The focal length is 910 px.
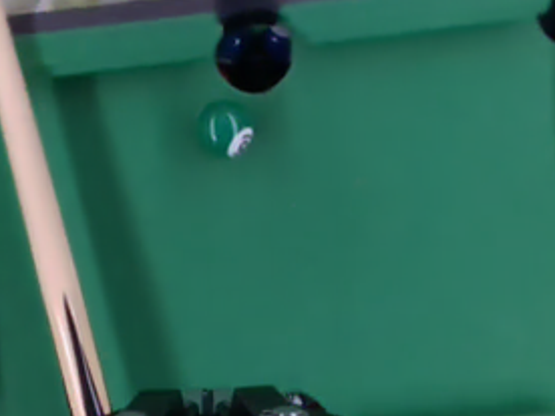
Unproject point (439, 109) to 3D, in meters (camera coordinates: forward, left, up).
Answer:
(0.407, -0.072, 0.044)

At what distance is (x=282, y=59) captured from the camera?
15.67 inches

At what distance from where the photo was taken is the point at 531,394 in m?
0.422

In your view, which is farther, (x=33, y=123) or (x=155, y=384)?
(x=155, y=384)

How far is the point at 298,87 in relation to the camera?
401mm

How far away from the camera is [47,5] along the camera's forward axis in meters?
0.444

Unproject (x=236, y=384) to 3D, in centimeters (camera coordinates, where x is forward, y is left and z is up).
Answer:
(41.5, 1.9, -8.0)

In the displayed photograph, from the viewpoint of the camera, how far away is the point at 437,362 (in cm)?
41.9

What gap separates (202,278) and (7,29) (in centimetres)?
13.8

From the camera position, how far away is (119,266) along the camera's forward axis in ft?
1.328

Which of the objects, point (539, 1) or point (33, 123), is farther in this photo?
point (539, 1)

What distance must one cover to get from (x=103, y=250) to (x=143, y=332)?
0.136 feet

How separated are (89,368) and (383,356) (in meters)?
0.132

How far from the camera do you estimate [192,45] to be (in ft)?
1.295

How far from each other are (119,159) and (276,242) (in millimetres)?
79

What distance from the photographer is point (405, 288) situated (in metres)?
0.415

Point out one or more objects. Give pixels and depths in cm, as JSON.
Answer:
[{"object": "wooden cue stick", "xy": [23, 161], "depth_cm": 36.6}, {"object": "mini green pool table", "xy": [429, 238], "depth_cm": 41.3}, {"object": "pool ball", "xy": [228, 133], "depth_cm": 39.1}, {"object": "dark blue ball", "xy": [254, 51], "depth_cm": 39.6}]
